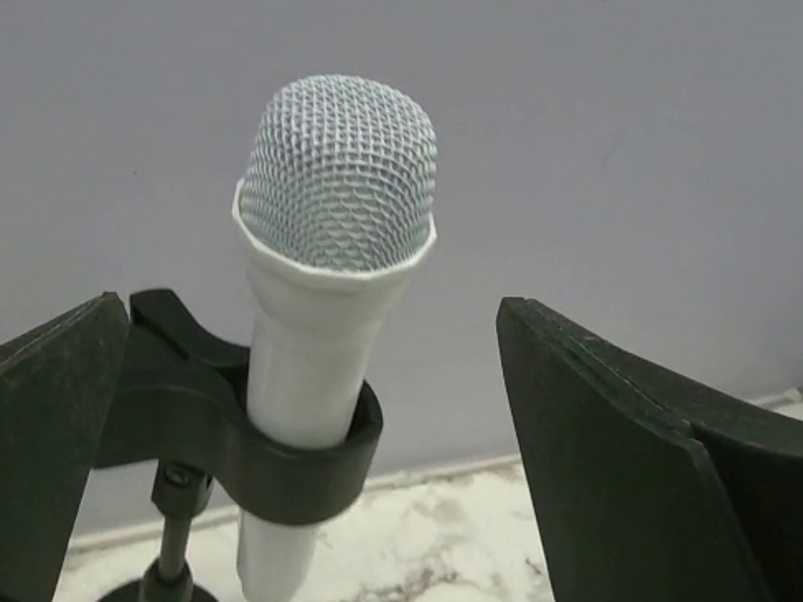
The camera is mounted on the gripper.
On the horizontal axis of the image, the gripper is positioned relative to the stand at [178, 409] on the right.
direction to move the microphone at [332, 210] to reach the stand at [178, 409], left or right: left
Toward the stand at [178, 409], the microphone at [332, 210] must move in the image in this vertical direction: down.
Camera depth of the stand at [178, 409] relative to the microphone at [332, 210]: farther.
